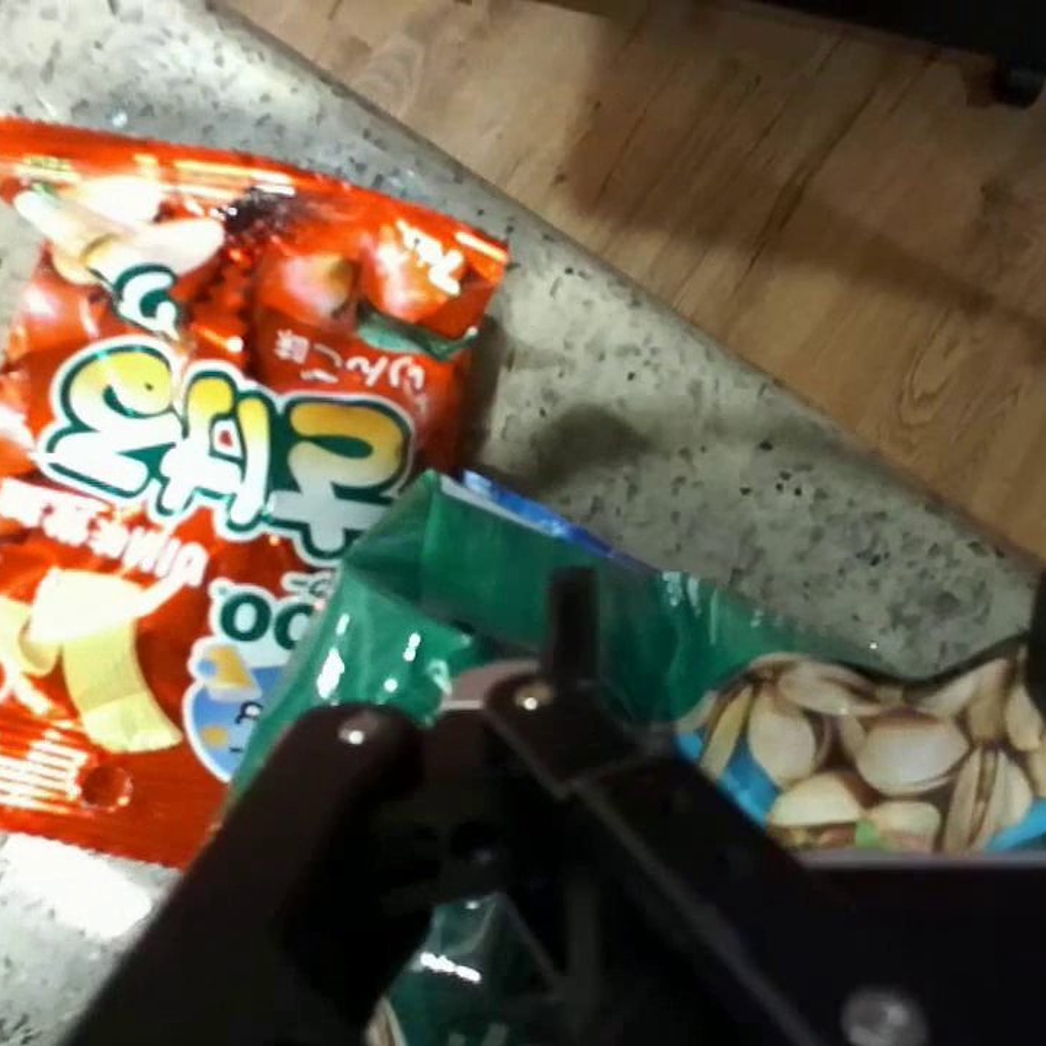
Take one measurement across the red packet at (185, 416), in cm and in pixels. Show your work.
Real size ≈ 14.0 cm
Edges: (74, 848), (253, 157)
Size in the image = √((253 - 74)² + (848 - 157)²) = 714 px
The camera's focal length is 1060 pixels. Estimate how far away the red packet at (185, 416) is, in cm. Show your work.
Depth = focal length · real size / size in the image = 1060 · 14.0 / 714 = 20.8 cm
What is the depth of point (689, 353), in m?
0.227
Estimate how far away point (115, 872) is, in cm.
21.8
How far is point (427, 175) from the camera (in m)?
0.227
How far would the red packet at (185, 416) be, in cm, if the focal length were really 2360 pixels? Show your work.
Depth = focal length · real size / size in the image = 2360 · 14.0 / 714 = 46.3 cm
